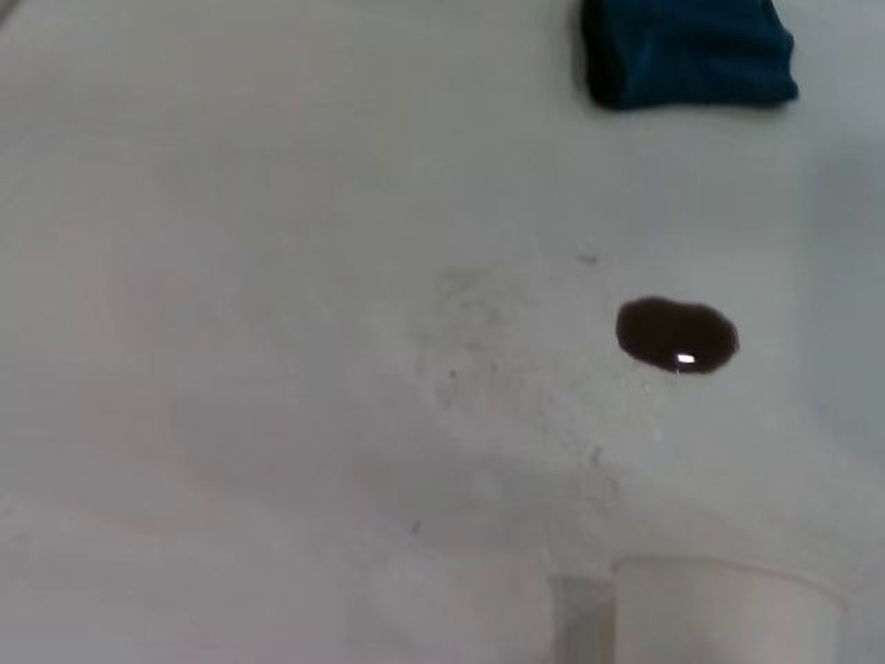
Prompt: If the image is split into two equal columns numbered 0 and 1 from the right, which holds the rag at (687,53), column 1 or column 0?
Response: column 0

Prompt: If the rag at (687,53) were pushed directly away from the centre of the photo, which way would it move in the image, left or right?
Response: right

